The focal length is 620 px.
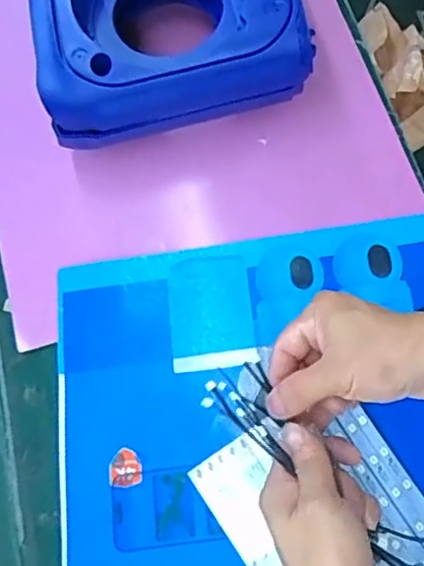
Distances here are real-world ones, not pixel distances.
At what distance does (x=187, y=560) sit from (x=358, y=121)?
42.2 cm

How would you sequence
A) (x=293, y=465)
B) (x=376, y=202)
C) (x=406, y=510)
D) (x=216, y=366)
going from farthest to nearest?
(x=376, y=202), (x=216, y=366), (x=406, y=510), (x=293, y=465)

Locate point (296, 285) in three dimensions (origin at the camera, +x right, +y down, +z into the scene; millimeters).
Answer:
(72, 2, 524)

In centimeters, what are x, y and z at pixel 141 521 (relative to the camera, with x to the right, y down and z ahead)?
(-5.2, 17.9, 48.7)

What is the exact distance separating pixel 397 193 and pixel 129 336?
1.083 feet

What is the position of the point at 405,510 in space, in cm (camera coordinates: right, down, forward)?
(14.5, 16.8, 46.1)

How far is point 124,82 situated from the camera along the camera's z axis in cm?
48.5

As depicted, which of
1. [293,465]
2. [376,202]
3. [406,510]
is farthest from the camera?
[376,202]

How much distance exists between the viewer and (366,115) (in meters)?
0.599

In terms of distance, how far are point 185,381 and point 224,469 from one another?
0.078 metres

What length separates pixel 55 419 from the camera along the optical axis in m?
0.522

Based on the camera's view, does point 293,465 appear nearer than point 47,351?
Yes

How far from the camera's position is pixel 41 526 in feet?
1.641

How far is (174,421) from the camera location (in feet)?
1.654

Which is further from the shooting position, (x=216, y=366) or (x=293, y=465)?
(x=216, y=366)

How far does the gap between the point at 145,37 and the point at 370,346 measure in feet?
1.331

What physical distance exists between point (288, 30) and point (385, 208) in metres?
0.260

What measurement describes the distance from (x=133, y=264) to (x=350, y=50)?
11.33 inches

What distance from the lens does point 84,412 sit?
515 millimetres

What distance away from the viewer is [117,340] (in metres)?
0.526

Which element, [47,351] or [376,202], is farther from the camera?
[376,202]

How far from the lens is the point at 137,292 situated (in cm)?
53.2

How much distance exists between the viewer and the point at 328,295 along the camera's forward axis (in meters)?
0.391
